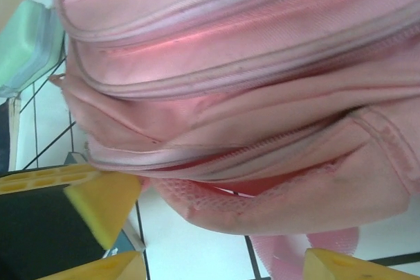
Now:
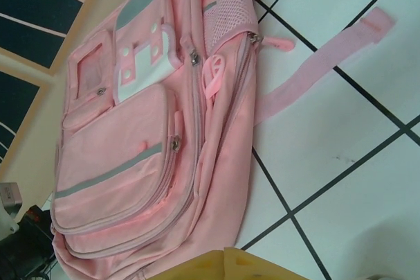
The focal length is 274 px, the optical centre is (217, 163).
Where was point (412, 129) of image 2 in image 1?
out of view
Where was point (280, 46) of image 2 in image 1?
out of view
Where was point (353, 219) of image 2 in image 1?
out of view
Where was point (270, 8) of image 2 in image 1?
out of view
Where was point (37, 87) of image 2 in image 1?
out of view
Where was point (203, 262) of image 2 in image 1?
on the gripper
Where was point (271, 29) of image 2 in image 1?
out of view
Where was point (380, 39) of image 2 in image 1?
out of view
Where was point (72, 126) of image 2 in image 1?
out of view
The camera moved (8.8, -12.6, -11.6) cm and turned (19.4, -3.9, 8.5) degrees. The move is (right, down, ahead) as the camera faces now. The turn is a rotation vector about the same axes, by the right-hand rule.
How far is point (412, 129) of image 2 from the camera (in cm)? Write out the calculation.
In image 1: out of view, so can't triangulate
Depth by eye ~ 17.6 cm
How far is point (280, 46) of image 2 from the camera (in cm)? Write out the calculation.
In image 1: out of view, so can't triangulate
Depth by eye ~ 27.0 cm
